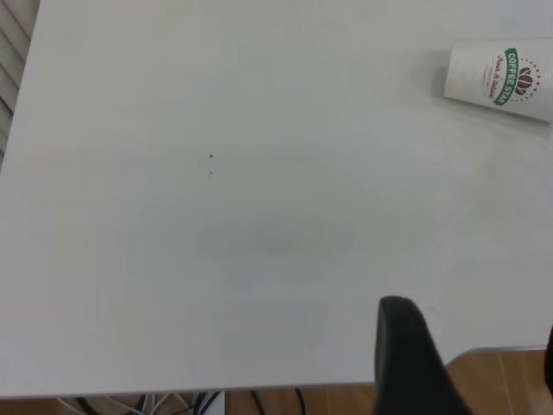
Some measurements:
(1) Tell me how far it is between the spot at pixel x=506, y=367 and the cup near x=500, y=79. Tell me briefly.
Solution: Around 34.9in, point to point.
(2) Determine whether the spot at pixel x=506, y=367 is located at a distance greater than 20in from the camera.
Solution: Yes.
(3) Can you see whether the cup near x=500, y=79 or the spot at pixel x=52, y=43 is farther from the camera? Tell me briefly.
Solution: The spot at pixel x=52, y=43 is the farther one.
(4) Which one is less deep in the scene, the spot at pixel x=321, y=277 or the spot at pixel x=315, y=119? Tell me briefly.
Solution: The nearer one is the spot at pixel x=321, y=277.
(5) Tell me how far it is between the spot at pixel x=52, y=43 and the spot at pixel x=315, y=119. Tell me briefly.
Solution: About 13.1in, straight-line.
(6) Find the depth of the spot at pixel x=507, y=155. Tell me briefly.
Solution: Somewhere near 21.6in.
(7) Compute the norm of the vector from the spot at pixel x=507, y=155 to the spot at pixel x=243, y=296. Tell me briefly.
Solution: I get 12.1in.
